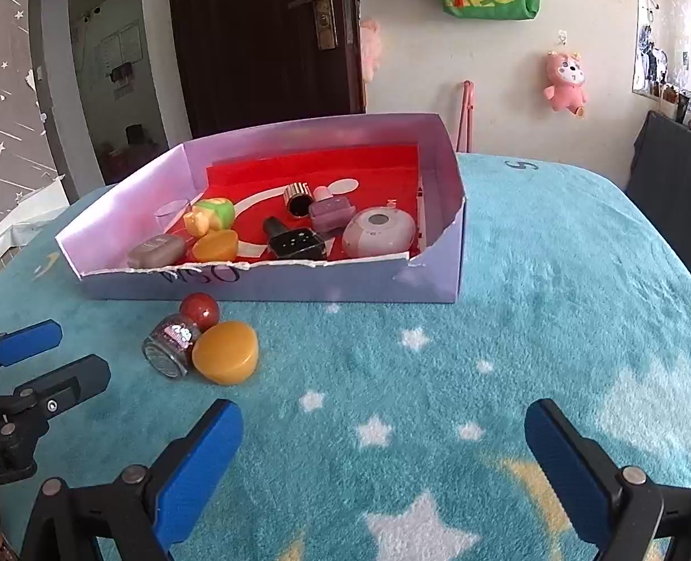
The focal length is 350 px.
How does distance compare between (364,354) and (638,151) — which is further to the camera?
(638,151)

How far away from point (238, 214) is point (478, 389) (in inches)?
10.64

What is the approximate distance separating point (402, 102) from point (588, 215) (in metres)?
1.055

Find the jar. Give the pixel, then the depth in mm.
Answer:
(173, 343), 165 mm

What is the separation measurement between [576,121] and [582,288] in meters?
1.219

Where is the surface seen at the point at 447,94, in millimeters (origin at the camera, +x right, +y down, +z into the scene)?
(347, -676, 1073)

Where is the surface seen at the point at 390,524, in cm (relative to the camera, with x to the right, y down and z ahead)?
(1.5, 9.0, 10.4)

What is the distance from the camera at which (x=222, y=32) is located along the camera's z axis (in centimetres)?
91.2

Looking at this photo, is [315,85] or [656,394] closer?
[656,394]

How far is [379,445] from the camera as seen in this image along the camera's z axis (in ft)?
0.433

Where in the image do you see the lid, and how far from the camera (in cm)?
(225,353), 16.3 cm

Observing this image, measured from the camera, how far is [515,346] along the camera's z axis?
161 millimetres

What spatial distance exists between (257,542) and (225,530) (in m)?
0.015

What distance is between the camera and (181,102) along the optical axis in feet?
4.093

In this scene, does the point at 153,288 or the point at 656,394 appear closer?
the point at 656,394

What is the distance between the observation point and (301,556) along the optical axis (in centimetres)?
9.7

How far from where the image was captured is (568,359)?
0.147m

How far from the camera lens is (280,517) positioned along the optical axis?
0.111m

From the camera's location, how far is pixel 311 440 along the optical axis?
0.452 ft

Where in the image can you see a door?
[263, 14]
